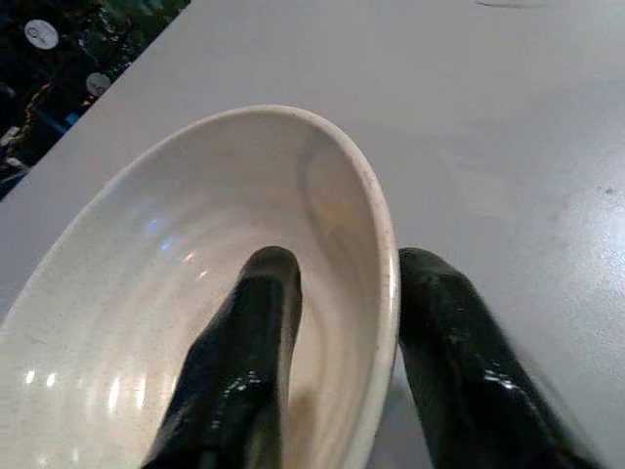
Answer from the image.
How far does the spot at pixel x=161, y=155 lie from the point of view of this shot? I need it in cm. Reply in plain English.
The spot at pixel x=161, y=155 lies at roughly 16.7 cm from the camera.
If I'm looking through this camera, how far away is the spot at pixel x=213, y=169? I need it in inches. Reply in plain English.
Measured from the camera, the spot at pixel x=213, y=169 is 6.5 in away.
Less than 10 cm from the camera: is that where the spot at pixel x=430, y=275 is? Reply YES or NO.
YES
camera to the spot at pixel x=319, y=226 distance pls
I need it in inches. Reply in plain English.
The estimated depth of the spot at pixel x=319, y=226 from the camera is 5.5 in.
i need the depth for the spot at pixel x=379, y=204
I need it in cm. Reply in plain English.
In camera coordinates, the spot at pixel x=379, y=204 has a depth of 8.8 cm.
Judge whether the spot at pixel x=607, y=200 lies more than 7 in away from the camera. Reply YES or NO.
NO
